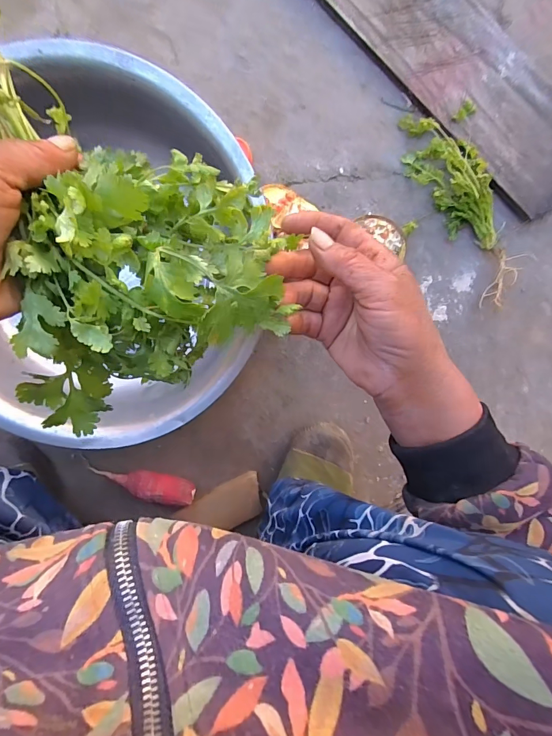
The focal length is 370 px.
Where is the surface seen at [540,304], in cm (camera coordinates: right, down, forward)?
(32.7, -7.8, 46.2)

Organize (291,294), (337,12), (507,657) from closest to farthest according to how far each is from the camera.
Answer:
(507,657) < (291,294) < (337,12)

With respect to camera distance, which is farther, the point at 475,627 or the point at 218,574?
the point at 218,574

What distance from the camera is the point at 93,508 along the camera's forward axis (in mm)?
489

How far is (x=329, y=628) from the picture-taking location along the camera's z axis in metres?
0.13

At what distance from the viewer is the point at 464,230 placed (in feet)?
1.45

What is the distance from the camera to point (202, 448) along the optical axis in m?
0.48

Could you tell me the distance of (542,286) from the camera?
460mm

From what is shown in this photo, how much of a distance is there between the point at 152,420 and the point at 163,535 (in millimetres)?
221

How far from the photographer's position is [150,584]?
150mm

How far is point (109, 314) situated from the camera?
0.20m

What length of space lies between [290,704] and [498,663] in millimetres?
67

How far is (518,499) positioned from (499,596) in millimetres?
122

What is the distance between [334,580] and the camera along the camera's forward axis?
0.446 feet

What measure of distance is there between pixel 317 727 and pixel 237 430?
1.199ft

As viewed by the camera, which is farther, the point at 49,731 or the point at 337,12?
the point at 337,12

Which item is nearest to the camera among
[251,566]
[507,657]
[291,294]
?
[507,657]

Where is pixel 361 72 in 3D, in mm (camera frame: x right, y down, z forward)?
(95, -329, 416)

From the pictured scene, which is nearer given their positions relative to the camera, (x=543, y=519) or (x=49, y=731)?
(x=49, y=731)

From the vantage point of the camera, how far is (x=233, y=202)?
206 mm

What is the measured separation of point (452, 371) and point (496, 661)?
0.537 ft

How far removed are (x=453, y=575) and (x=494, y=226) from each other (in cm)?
41.4

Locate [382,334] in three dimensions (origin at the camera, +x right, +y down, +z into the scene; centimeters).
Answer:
(6.6, -2.1, 23.1)
